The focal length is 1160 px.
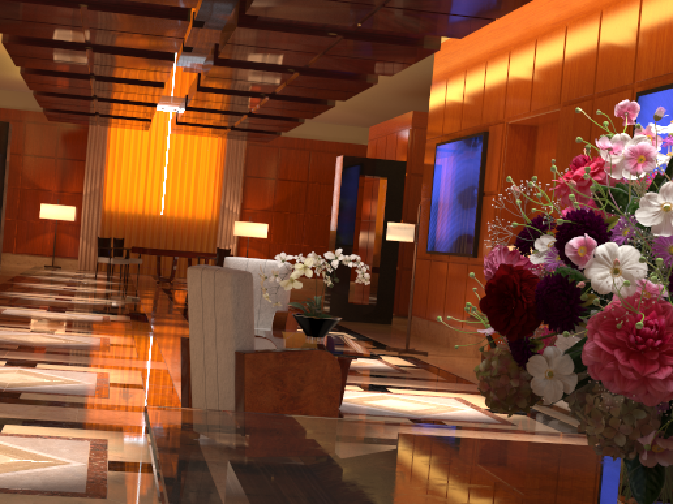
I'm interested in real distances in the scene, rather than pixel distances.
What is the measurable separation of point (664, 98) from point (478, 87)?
499cm

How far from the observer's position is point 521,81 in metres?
12.5

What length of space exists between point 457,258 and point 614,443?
12.5 metres

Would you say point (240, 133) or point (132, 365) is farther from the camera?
point (240, 133)

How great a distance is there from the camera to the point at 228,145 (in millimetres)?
28520

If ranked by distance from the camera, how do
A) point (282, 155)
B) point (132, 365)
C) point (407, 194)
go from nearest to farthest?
point (132, 365), point (407, 194), point (282, 155)

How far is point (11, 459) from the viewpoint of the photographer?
529cm

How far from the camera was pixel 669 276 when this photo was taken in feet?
5.38

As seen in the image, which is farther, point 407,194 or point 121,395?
point 407,194

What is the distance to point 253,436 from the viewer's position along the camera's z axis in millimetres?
2195

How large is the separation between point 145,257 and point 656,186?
27017 mm

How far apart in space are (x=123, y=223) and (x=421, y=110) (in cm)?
811

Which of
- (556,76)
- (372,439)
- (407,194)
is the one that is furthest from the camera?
(407,194)

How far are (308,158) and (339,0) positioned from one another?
18783 mm

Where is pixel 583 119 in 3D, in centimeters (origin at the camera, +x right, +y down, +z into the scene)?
(225, -121, 1071)

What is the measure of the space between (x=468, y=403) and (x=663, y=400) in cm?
752

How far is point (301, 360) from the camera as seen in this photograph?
5691 mm

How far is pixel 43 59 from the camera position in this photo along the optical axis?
15.4m

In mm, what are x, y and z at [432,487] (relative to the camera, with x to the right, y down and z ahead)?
(155, 383, 1879)

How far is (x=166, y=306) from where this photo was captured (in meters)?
17.1

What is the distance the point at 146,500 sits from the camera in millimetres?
4743

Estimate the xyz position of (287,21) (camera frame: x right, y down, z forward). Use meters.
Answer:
(-0.51, -2.37, 11.87)

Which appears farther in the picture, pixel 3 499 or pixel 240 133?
pixel 240 133
